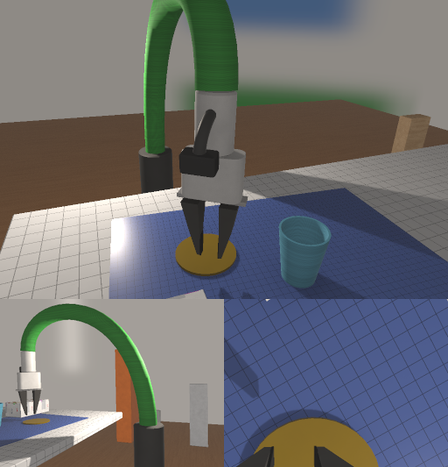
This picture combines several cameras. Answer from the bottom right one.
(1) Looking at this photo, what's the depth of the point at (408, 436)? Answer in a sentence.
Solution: The picture puts the point at (408, 436) at a depth of 8.0 inches.
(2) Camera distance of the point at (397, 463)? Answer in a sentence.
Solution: From the look of it, the point at (397, 463) is 8.0 inches from the camera.
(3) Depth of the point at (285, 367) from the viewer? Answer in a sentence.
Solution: The point at (285, 367) appears at a camera distance of 7.2 inches.
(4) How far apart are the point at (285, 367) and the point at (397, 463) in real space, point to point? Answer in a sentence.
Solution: The distance of the point at (285, 367) from the point at (397, 463) is about 4.2 inches.
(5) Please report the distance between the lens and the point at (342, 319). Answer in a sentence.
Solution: The estimated depth of the point at (342, 319) from the camera is 7.3 inches.
